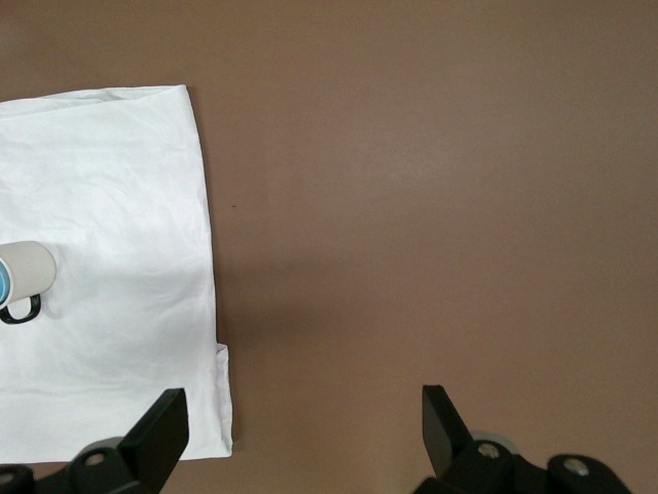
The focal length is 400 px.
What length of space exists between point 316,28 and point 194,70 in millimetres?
196

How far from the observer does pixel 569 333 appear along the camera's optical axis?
62.2 cm

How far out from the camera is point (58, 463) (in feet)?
2.222

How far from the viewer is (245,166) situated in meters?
0.619

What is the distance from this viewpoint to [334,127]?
60.6 cm

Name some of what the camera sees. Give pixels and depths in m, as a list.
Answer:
- mug (28, 271): 0.589 m

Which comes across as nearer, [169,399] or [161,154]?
[169,399]

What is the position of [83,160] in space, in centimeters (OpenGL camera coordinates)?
(-39.1, 14.0, -62.3)

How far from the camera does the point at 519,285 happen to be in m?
0.618

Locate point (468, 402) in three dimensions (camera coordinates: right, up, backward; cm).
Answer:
(22.2, -25.1, -64.3)

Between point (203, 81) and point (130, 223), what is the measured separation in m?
0.251

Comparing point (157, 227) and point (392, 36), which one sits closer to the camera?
point (392, 36)

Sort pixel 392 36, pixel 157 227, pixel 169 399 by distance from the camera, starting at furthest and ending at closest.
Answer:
pixel 157 227
pixel 392 36
pixel 169 399

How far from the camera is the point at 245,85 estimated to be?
1.987 feet

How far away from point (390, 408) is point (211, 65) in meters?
0.611

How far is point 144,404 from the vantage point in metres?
0.658

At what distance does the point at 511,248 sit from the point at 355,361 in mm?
304

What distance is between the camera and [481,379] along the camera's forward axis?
2.092 ft
